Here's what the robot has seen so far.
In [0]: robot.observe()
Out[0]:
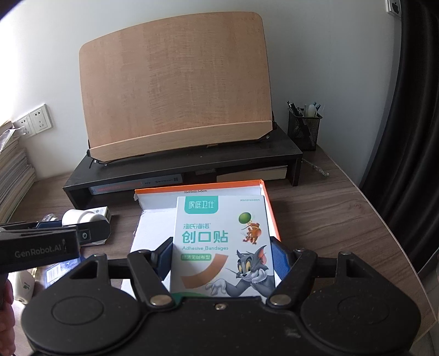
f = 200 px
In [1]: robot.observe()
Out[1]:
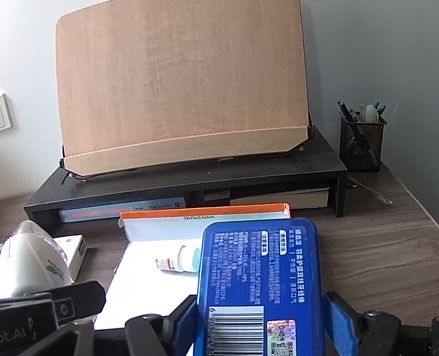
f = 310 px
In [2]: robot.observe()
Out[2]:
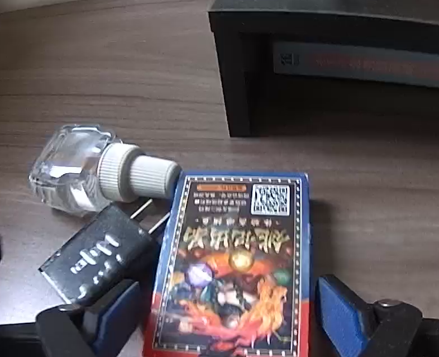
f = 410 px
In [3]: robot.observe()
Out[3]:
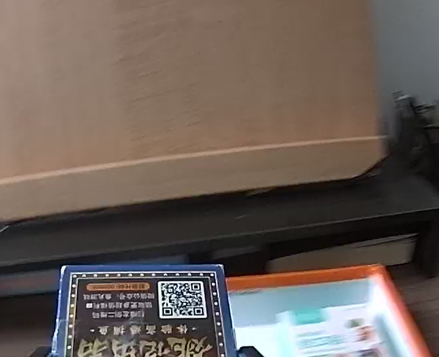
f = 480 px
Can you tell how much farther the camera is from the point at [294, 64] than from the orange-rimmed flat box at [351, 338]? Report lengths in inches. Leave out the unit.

4.0

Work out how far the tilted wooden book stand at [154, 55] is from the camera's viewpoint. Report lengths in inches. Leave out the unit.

15.8

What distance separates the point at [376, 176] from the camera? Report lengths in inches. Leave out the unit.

17.6

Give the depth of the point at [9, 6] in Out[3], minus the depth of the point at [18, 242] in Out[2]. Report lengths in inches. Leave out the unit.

7.1

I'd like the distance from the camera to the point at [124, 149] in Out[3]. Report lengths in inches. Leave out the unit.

16.1

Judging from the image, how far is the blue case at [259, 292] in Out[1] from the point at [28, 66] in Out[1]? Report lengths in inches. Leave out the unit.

26.3

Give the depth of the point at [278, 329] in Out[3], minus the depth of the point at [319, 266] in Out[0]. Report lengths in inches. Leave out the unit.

11.0

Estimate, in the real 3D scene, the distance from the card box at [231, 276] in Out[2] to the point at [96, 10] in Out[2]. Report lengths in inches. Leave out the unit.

12.6

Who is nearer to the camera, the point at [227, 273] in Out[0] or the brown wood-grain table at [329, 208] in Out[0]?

point at [227, 273] in Out[0]

